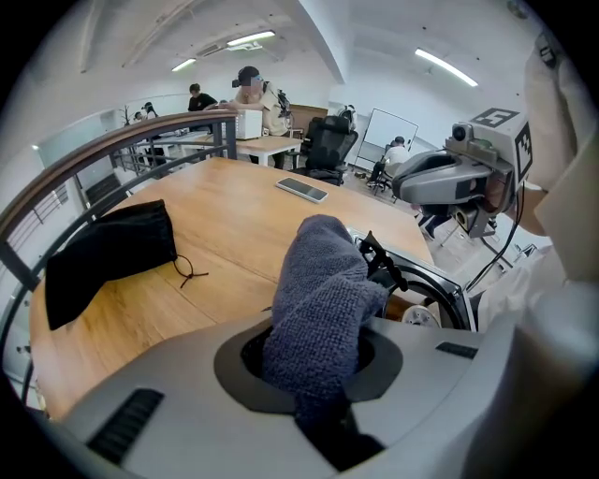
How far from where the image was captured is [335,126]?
1.222 metres

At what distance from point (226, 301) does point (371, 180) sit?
3.377 m

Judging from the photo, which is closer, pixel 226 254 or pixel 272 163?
pixel 226 254

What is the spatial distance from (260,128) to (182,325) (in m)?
1.541

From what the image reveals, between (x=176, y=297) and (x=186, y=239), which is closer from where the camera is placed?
(x=176, y=297)

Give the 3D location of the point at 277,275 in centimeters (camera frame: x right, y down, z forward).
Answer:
(-3.5, 5.9, 22.2)

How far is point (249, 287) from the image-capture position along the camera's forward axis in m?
0.199

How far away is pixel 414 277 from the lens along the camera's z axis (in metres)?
0.154

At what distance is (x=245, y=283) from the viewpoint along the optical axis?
0.660 feet

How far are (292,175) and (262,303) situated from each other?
0.483 meters

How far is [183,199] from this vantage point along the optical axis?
322 millimetres

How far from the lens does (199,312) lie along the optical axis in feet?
0.513

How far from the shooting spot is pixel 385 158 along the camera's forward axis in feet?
6.883

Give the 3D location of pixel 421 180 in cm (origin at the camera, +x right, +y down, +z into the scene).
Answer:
(11.0, -5.3, 9.8)

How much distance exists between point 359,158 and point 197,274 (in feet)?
13.607

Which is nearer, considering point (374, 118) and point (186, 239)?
point (186, 239)

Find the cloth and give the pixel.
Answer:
[324,295]

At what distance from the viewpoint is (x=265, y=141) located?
43.35 inches
